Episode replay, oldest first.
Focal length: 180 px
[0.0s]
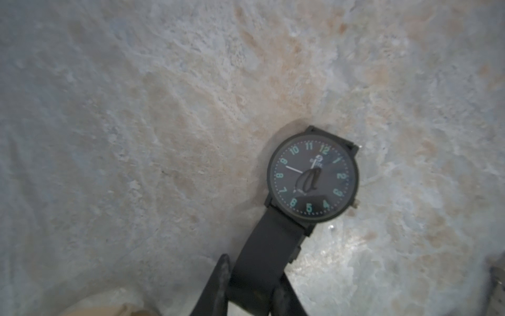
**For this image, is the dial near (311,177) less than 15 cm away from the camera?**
Yes

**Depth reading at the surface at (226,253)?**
Around 9.5 cm

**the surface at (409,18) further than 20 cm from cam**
No

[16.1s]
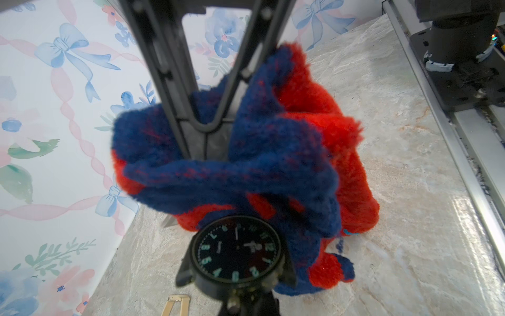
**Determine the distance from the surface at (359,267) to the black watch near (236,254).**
Around 20.6 cm

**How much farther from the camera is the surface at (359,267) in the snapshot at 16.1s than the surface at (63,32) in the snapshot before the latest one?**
11.4 cm

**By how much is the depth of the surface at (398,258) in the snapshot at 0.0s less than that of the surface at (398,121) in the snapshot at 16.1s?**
17.0 cm

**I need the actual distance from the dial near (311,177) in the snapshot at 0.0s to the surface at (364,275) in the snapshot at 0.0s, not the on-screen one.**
Around 7.2 cm

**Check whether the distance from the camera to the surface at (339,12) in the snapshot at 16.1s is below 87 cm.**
Yes

